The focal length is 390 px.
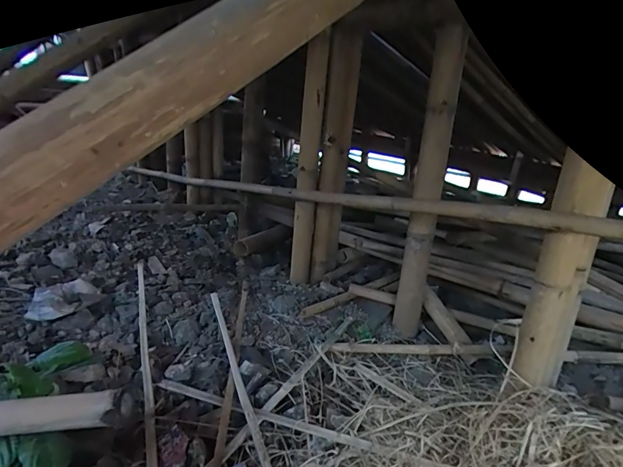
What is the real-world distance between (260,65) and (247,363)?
1.02 meters

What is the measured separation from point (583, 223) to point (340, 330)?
81.7 centimetres

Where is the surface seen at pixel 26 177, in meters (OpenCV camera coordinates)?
(-0.182, -0.036, 0.252)

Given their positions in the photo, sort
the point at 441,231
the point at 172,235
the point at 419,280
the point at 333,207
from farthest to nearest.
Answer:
the point at 172,235 → the point at 441,231 → the point at 333,207 → the point at 419,280

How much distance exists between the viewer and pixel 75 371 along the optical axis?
103.8cm

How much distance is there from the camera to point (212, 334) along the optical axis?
4.351ft

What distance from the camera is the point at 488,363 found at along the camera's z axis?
4.612 feet

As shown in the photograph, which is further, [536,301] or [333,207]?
[333,207]

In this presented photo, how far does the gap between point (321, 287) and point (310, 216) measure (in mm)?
308

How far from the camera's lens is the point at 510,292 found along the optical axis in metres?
1.51

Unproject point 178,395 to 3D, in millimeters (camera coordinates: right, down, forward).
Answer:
(-358, 435, 1057)

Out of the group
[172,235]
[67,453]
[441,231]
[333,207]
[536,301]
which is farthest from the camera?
[172,235]

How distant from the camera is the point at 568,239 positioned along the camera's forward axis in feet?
3.04

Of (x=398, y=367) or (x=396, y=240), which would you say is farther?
(x=396, y=240)

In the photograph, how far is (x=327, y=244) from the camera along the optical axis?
168.3 cm

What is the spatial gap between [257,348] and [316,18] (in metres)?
1.13

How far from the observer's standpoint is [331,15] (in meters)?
0.36

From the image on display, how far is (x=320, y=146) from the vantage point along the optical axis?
1562 mm

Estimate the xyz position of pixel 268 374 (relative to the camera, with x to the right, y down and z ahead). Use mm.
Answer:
(-129, 421, 1176)

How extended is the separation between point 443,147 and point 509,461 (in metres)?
0.86

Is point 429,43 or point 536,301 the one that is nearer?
point 536,301

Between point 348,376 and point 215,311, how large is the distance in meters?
0.52

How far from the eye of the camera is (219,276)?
68.76 inches
